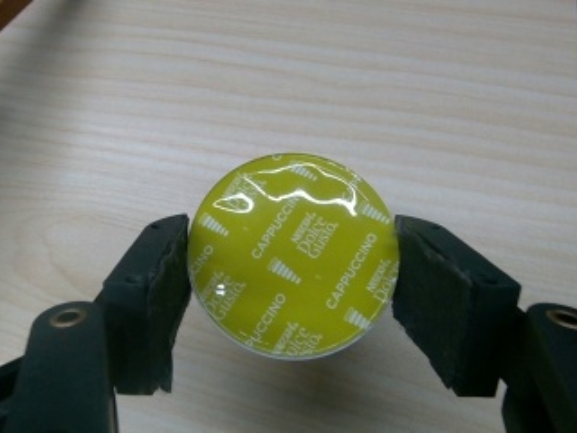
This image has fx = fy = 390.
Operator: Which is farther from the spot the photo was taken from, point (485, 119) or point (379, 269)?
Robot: point (485, 119)
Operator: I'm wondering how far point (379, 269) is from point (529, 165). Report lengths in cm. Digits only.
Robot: 11.3
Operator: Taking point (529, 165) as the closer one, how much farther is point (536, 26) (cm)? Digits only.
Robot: 3.2
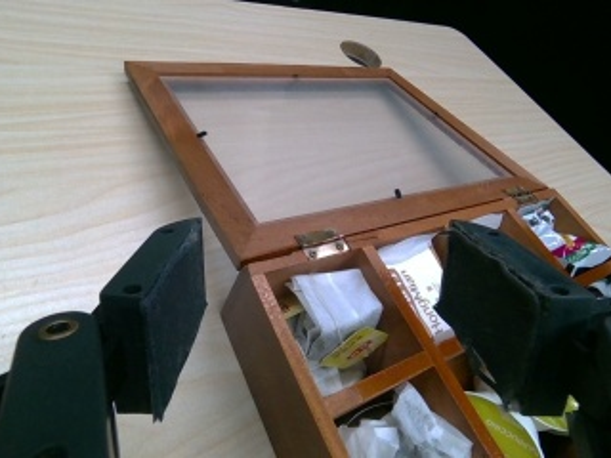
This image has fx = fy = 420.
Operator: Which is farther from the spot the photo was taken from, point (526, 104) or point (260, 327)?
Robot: point (526, 104)
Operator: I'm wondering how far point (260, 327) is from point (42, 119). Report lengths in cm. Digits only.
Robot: 19.1
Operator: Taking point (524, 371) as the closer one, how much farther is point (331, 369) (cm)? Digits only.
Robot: 12.1
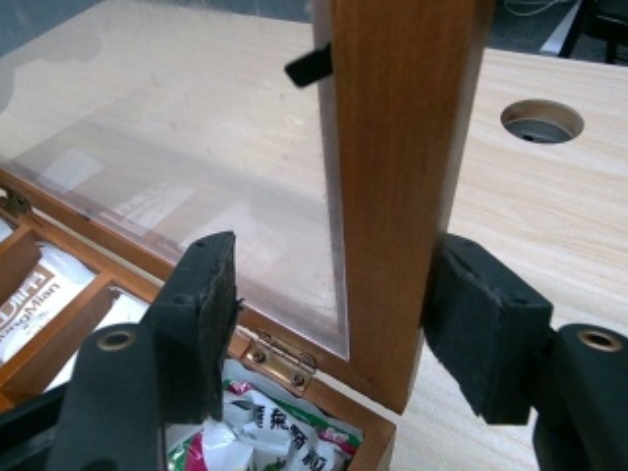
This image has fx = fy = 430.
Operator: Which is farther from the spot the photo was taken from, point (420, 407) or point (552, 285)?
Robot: point (552, 285)
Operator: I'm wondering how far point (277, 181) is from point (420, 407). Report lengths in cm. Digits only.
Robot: 14.2
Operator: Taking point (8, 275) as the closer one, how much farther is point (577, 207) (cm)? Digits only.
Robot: 4.5
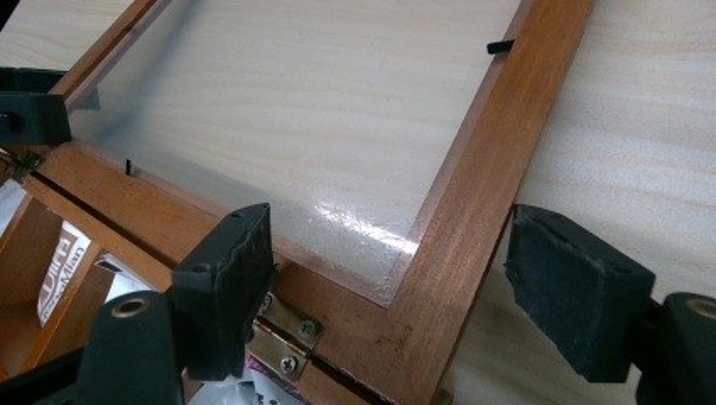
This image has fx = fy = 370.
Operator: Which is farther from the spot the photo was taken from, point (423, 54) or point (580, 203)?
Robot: point (423, 54)
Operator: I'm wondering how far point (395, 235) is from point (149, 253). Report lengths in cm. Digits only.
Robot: 8.9
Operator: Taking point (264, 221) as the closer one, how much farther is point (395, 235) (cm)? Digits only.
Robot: 5.9
